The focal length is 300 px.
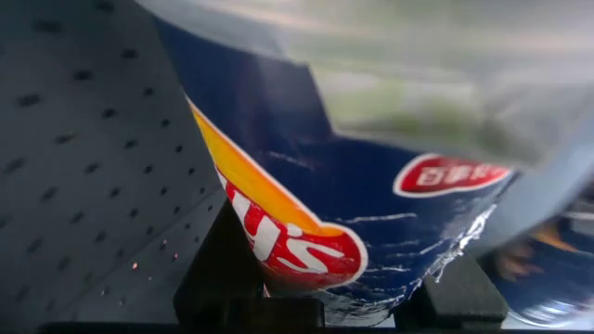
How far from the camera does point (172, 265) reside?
262mm
